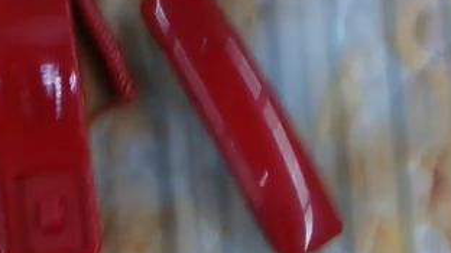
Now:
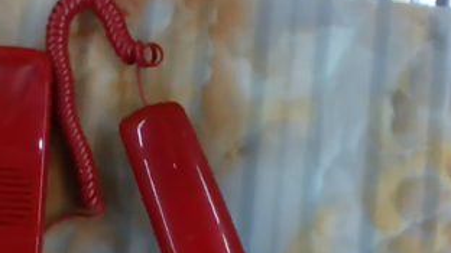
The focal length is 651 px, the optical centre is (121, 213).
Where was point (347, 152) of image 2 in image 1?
out of view
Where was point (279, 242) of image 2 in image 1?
[311, 96]
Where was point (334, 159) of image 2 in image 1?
[351, 6]
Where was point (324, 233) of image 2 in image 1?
[353, 79]
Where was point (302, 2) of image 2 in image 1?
out of view
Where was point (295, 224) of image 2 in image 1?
[324, 76]
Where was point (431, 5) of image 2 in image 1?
out of view
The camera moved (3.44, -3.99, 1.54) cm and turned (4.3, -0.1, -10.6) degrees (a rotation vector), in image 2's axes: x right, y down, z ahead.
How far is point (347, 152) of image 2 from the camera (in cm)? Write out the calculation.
Match in image 1: out of view, so can't triangulate
Depth ~ 43.3 cm
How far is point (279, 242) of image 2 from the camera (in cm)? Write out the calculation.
Match in image 1: (311, 96)
Lens distortion: small
With the camera's turn undone = (311, 96) rotated by (-4.3, 0.1, 10.6) degrees = (324, 182)
Parallax in y = 182 - 242 = -60 px
Pixels from centre = 182 - 213 = -31 px
Depth = (focal length * move down - pixels from centre * move ahead) / parallax = (651 * (-3.99) - (-31) * 1.54) / (-60) = (-2597.49 - (-47.74)) / (-60) = -2549.75 / (-60) = 42.5 cm
